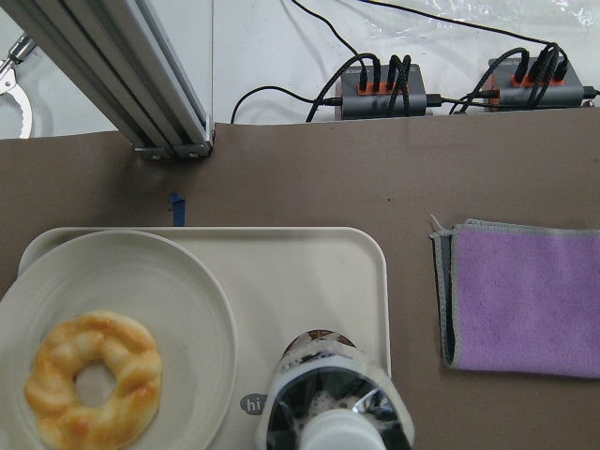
- pixel (528,220) depth (from camera): 14.7 inches
- pixel (79,371) observed depth: 13.3 inches
- measured depth of pixel (233,407): 13.5 inches
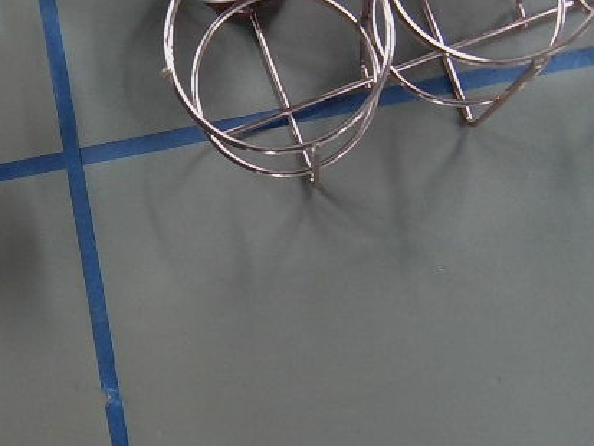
- pixel (370,360) depth (from camera): 14.2 inches
- pixel (22,400) observed depth: 14.3 inches
- measured depth of pixel (397,128): 14.6 inches
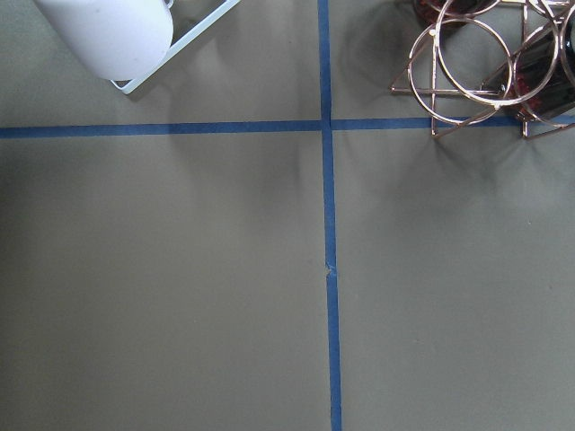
- pixel (43,136) depth (from camera): 15.1 inches
- pixel (175,337) observed depth: 15.2 inches
- measured depth of pixel (308,106): 15.4 inches
